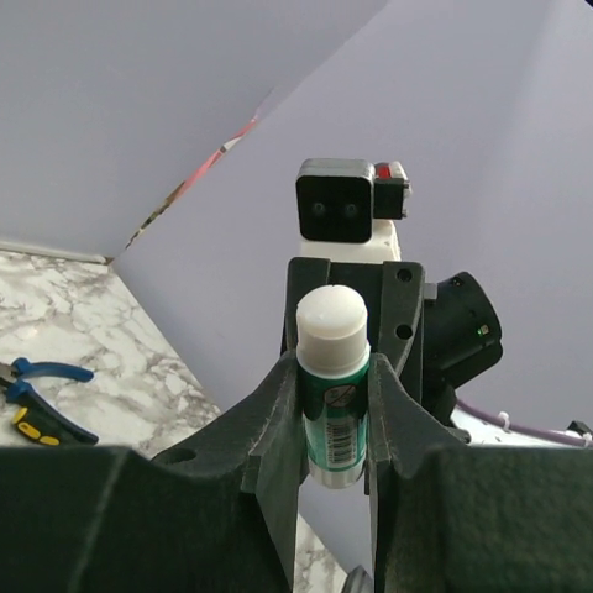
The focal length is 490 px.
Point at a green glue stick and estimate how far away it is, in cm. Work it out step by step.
Position in the image: (334, 351)
Opposite edges: (299, 387), (363, 387)
Size in the image = 363 − 299 = 64 px
True size ≈ 1.5 cm
Depth = focal length × true size ÷ size in the image = 490 × 1.5 ÷ 64 = 11.5 cm
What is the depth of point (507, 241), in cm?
82.7
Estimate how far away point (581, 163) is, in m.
0.81
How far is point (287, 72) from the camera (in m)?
0.89
